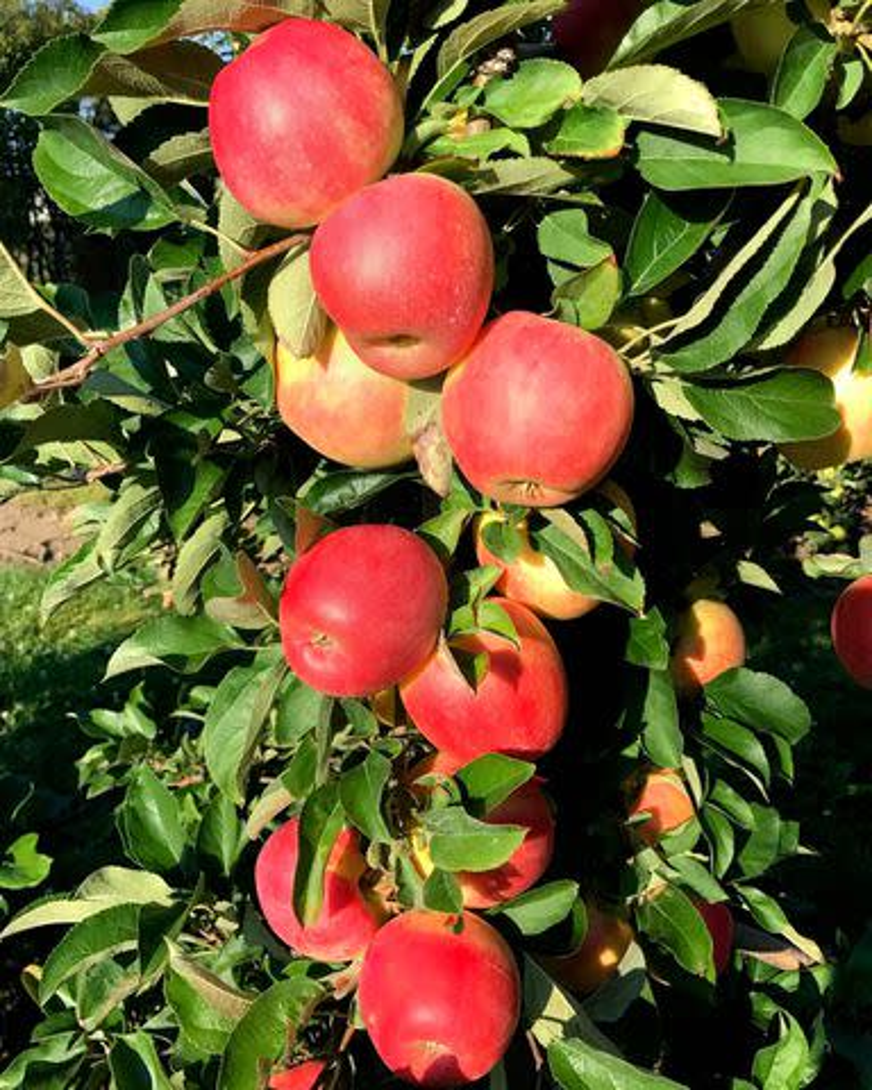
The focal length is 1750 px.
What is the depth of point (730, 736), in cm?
90.2
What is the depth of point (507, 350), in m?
0.688
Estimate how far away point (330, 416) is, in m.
0.728
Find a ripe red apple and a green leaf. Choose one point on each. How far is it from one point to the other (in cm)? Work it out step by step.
Ripe red apple: at (303, 121), depth ~ 65.5 cm
Green leaf: at (739, 157), depth ~ 68.9 cm
Difference in the image plane ~ 16.9 cm
Depth difference = 68.9 - 65.5 = 3.4 cm
Total distance = sqrt(difference in the image plane**2 + depth difference**2) = sqrt(16.9**2 + 3.4**2) = 17.2 cm
